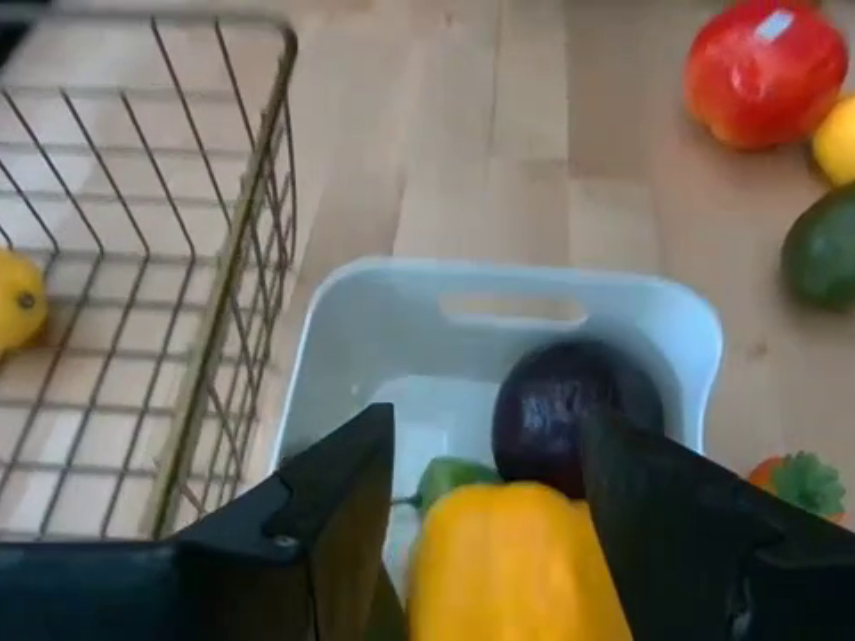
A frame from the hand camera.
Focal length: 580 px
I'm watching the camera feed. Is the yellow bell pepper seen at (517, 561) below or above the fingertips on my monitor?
below
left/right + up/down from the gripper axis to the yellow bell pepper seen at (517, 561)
right: 11 millimetres, down: 62 millimetres
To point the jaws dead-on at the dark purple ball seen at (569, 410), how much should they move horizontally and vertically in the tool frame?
right: 33 millimetres, down: 39 millimetres
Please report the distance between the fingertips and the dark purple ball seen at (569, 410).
93 millimetres
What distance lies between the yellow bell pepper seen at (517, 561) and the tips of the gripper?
71 millimetres
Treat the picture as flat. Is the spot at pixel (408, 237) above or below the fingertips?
above
